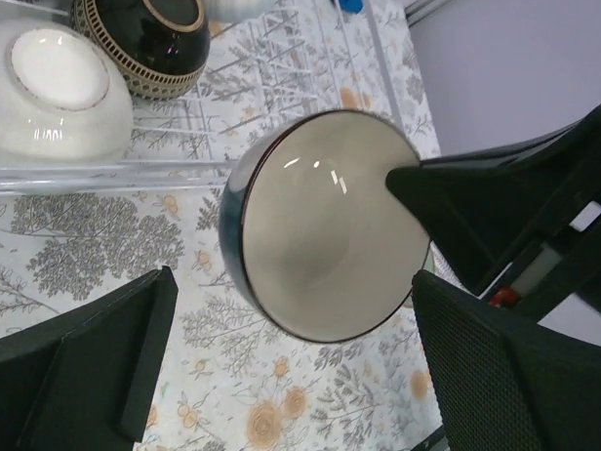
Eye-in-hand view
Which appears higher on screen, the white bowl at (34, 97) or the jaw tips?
The white bowl at (34, 97) is higher in the 2D image.
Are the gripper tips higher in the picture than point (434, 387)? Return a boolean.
True.
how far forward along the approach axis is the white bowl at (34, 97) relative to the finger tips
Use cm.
Around 12.1cm forward.
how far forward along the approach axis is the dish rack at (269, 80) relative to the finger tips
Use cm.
Around 36.9cm forward.
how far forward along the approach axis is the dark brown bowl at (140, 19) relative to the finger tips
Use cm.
Around 22.8cm forward.
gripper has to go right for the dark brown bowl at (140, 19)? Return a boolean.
false
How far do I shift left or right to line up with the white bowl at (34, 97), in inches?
5.7in to the left, more or less.
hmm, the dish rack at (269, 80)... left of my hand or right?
Looks like left.
